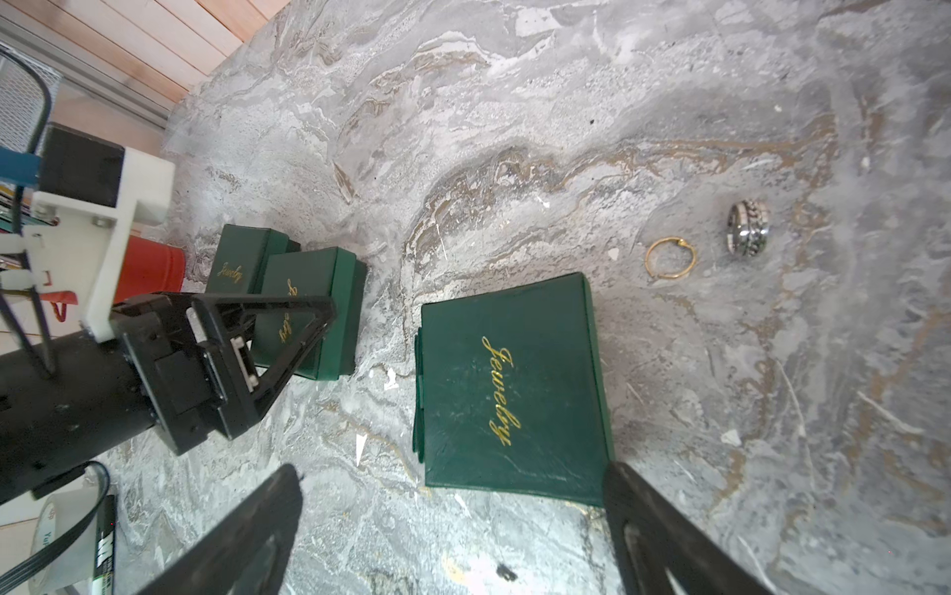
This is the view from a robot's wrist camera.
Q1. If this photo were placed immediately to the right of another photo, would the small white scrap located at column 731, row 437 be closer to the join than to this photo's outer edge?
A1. no

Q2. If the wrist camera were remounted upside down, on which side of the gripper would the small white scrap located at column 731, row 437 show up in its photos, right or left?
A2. left

